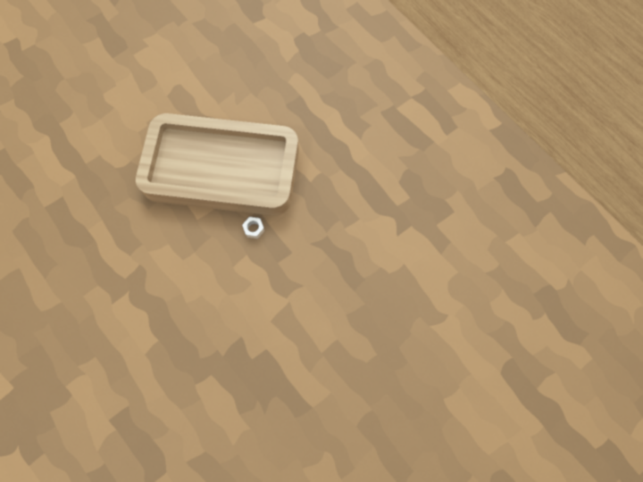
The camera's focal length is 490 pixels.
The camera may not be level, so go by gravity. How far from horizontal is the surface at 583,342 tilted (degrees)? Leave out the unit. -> 0
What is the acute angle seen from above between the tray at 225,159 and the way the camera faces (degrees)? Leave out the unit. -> 81
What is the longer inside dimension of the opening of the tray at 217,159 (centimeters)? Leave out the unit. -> 9.3
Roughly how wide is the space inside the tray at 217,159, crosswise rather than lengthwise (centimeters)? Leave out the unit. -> 4.7
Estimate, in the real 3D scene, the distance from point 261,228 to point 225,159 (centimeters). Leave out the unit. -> 6.0
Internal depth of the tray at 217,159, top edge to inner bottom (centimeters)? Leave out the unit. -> 0.8
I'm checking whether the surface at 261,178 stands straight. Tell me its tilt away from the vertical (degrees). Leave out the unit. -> 90
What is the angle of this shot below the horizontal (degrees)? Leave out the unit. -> 73
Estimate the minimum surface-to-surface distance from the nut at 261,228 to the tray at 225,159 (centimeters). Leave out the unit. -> 0.6
